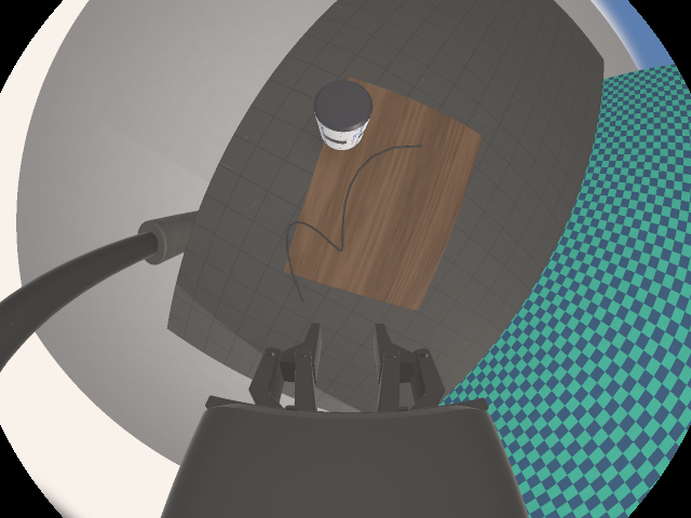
Input: In the wrist image, what vertical offset does the can near column 342, row 113 have from the end effector's pointing axis?
Output: Up 146 mm
Input: So is the spot at pixel column 422, row 207 left of the fingers, or right of them?
Output: Right
Input: how much left or right till im lined up with the can near column 342, row 113
Output: Left 6 mm
